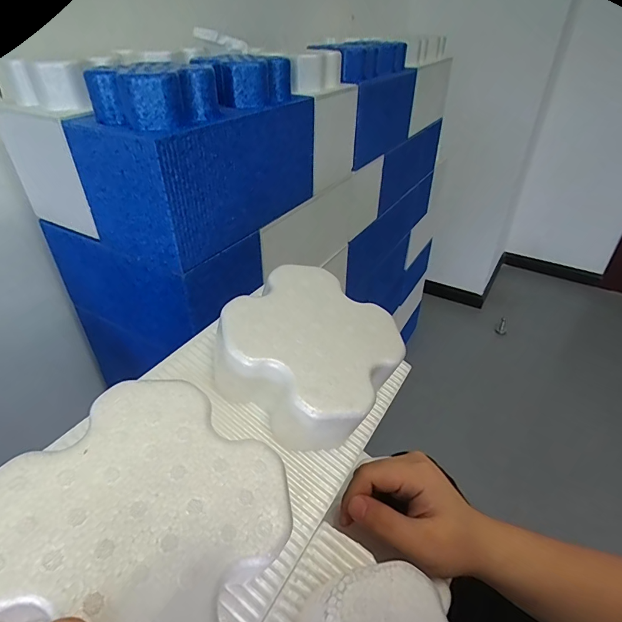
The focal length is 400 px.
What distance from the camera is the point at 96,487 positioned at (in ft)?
0.583

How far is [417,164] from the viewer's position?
1.136 meters

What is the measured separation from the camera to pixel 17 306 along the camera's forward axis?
25.20 inches

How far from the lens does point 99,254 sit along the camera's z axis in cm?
55.0

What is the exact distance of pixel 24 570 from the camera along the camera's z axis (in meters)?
0.153

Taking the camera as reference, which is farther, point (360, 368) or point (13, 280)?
point (13, 280)

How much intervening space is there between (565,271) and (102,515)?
8.467ft

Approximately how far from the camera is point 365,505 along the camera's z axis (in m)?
0.308

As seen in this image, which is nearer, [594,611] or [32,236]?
[594,611]

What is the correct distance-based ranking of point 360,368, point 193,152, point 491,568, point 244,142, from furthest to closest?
1. point 244,142
2. point 193,152
3. point 491,568
4. point 360,368

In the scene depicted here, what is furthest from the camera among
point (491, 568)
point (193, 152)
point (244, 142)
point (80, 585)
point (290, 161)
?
point (290, 161)

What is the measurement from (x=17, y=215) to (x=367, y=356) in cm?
59.2

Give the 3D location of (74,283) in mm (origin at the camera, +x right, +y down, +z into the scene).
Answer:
(-381, -45, 643)

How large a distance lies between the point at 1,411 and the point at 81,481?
642mm

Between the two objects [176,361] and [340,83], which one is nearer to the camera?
[176,361]

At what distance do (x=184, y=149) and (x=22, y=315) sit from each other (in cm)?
44.7

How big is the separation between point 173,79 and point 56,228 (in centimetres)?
31.7

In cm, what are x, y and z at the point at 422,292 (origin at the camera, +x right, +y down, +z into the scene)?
(56.0, -9.3, 199.9)

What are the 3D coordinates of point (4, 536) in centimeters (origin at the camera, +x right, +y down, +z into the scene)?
(-12.0, 8.9, 15.7)

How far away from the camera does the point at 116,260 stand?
0.532 meters

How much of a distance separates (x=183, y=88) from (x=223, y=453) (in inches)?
14.86

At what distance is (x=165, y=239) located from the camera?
1.479 ft

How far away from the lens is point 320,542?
236 mm
